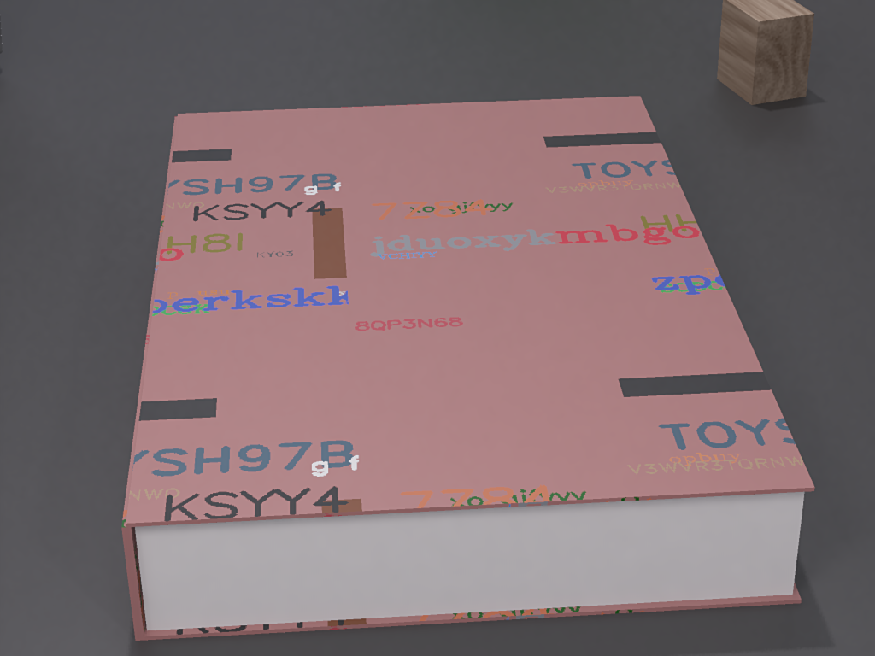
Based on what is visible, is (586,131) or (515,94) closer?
(586,131)

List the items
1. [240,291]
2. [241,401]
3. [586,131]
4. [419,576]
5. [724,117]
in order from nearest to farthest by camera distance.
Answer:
[419,576] → [241,401] → [240,291] → [586,131] → [724,117]

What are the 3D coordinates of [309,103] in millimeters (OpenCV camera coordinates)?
(-47, -82, 650)

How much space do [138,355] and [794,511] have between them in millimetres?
197

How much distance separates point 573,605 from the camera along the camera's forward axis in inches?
15.69

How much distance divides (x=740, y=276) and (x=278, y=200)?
0.460ft

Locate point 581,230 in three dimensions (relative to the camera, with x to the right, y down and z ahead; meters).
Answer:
(0.040, -0.027, 0.491)

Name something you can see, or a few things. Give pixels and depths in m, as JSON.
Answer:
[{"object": "block", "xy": [765, 49], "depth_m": 0.635}]

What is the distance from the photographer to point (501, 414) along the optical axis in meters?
0.411

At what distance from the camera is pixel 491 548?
389 millimetres

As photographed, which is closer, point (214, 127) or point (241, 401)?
point (241, 401)

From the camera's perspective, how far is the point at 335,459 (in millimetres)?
395

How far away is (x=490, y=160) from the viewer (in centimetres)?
53.1

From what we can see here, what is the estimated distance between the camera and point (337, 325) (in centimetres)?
44.7

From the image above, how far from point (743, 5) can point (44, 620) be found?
1.196 ft

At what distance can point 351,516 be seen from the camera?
15.02 inches

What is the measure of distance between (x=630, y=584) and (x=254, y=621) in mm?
84

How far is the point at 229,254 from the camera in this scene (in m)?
0.480
